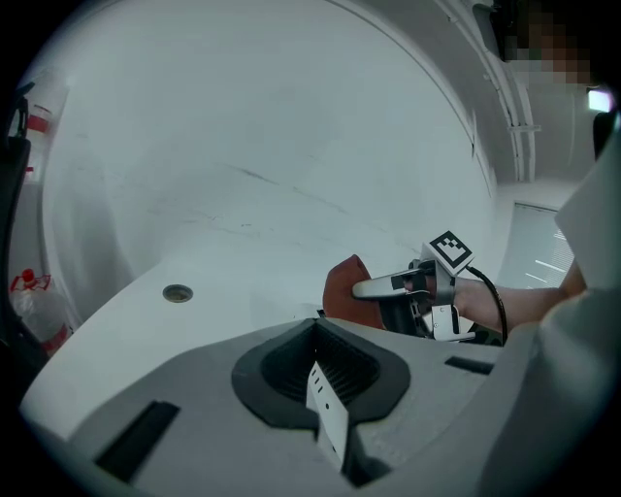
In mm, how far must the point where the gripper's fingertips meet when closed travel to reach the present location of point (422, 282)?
166

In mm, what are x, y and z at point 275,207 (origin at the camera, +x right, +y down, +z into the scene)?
(-101, -112, 388)

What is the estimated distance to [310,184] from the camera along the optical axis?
40.2cm

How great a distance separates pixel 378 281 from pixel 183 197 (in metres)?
0.48

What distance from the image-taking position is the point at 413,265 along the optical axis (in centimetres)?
23.0

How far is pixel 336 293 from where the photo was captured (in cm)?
22.8

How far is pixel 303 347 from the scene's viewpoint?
0.09 m

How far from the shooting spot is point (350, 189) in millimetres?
443

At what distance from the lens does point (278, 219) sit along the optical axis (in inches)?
15.76

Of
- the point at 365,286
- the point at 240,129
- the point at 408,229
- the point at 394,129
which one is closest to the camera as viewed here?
the point at 365,286

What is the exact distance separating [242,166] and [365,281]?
1.286 ft

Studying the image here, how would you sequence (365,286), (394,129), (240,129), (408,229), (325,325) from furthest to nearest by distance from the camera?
(408,229) > (394,129) > (240,129) > (365,286) > (325,325)

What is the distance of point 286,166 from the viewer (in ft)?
1.21

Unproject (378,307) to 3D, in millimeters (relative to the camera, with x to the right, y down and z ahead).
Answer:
(106, 94, 211)

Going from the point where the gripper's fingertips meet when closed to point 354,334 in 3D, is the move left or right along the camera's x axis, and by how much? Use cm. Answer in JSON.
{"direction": "right", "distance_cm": 1.8}

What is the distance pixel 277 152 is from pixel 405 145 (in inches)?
20.06

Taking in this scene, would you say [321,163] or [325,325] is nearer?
[325,325]

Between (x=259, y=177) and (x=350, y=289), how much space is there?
1.146 ft

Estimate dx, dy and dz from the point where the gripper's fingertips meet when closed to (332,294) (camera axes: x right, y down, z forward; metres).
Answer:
(0.025, 0.022, 0.120)

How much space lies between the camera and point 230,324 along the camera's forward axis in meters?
0.26

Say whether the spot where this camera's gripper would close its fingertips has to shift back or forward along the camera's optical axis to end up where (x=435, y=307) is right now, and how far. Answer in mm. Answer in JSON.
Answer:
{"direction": "forward", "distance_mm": 48}

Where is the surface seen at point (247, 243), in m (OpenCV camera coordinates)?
(-0.179, -0.014, 0.389)

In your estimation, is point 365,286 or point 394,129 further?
point 394,129

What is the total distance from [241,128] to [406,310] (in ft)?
1.80

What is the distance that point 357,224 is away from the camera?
48.6 centimetres

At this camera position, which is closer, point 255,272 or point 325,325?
point 325,325

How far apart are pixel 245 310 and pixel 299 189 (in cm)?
34.7
